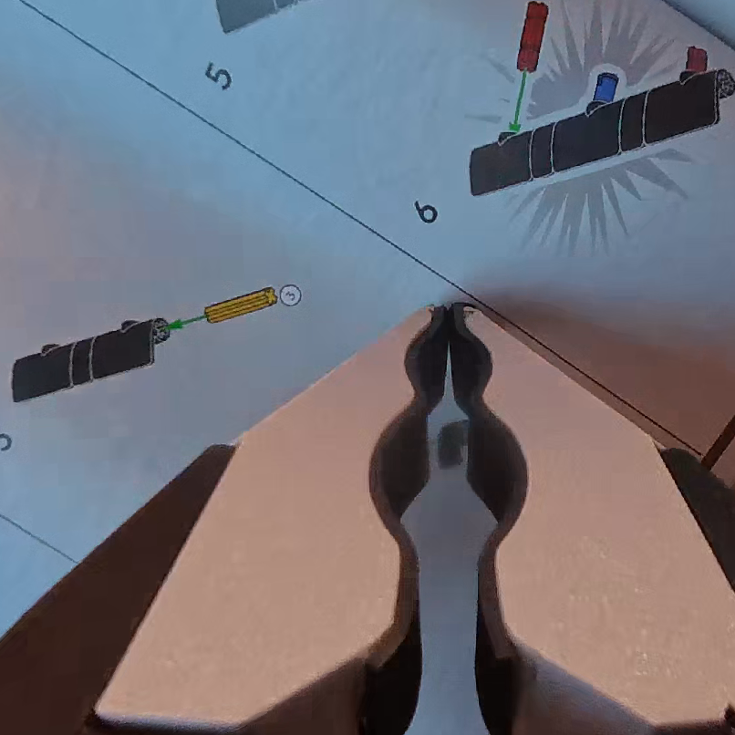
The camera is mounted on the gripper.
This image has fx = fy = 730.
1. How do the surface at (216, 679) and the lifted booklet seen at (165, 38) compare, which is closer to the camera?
surface at (216, 679)
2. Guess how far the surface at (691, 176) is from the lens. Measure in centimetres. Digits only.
13.2
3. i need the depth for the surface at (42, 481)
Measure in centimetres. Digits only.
16.5
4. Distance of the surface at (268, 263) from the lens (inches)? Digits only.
6.0
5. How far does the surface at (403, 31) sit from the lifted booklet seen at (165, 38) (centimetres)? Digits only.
4.6
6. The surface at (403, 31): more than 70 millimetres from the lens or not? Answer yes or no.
Yes
